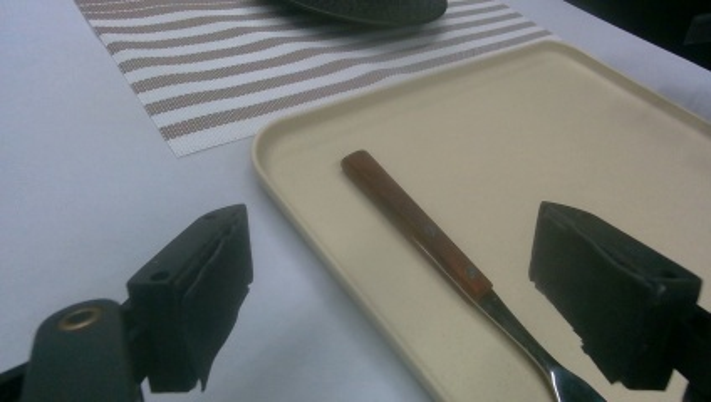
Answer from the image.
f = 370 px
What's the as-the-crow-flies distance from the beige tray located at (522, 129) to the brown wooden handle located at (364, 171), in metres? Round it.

roughly 0.15 m

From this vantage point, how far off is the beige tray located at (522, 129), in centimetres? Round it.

28 cm.

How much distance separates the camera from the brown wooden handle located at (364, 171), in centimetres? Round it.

20 cm or so.

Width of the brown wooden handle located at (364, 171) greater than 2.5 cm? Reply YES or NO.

NO

